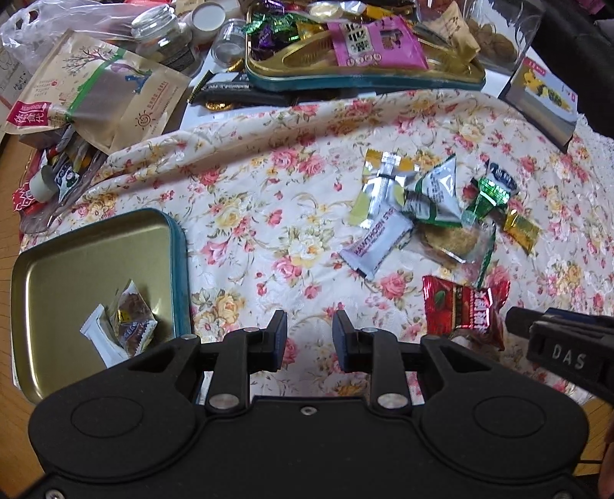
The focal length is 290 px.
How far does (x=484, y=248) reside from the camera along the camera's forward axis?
21.3 cm

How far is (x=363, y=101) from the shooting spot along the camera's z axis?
0.808 ft

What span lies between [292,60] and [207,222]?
190mm

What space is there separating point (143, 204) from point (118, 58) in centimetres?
21.9

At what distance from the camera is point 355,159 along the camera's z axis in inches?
10.87

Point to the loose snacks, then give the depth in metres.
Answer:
(430,215), 0.215 metres

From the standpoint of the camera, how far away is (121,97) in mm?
244

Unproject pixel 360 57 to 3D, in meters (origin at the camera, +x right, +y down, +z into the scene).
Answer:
(0.055, -0.209, 0.257)

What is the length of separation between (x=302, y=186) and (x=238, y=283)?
0.109 meters

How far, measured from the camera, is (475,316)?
19.2 cm

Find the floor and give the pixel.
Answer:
(15, 161)

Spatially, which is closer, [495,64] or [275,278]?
[275,278]

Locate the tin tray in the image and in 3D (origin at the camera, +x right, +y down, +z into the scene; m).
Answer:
(92,246), at (-0.257, -0.004, 0.268)

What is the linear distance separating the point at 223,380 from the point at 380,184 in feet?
0.711

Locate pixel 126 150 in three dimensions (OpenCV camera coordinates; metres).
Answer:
(-0.201, -0.109, 0.254)

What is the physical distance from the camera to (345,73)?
10.03 inches

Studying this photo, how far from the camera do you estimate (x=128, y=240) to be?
26.6cm

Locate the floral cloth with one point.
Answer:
[269,200]

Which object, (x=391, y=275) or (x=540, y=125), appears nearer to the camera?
(x=391, y=275)

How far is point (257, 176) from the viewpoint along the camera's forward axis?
277 millimetres

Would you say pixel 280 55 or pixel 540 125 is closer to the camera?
pixel 280 55
